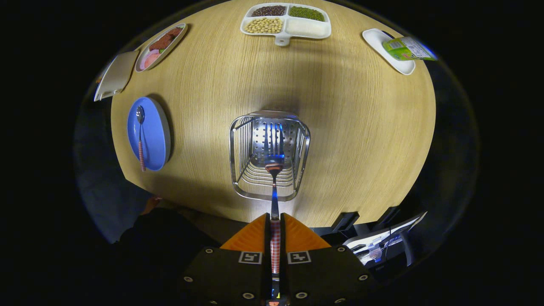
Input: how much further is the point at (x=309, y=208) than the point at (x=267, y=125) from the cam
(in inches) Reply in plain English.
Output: Approximately 4.3 in.
